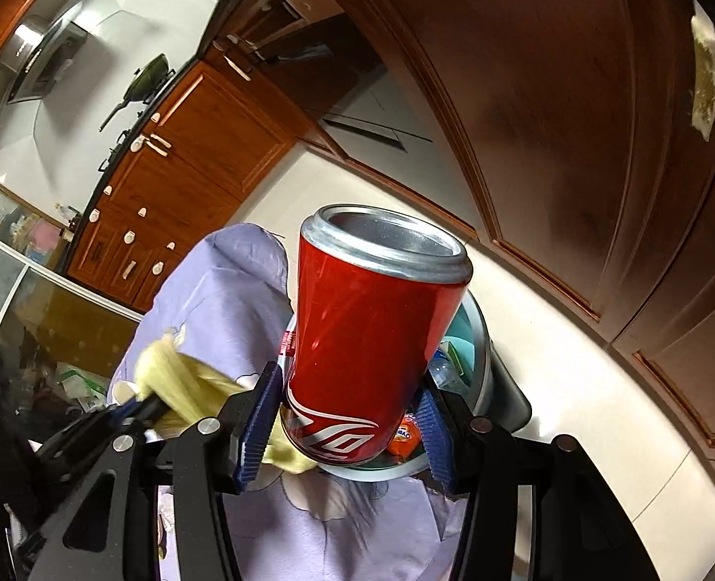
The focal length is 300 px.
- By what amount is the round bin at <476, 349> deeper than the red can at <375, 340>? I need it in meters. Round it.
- ~0.15m.
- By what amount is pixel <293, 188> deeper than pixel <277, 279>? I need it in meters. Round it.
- ~0.79m.
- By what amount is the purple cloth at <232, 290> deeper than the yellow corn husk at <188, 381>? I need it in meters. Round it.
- ~0.23m.
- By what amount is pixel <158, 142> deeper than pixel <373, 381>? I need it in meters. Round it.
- ~0.90m.
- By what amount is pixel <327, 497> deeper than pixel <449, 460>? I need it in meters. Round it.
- ~0.16m.
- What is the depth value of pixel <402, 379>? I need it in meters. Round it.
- ~0.09m.
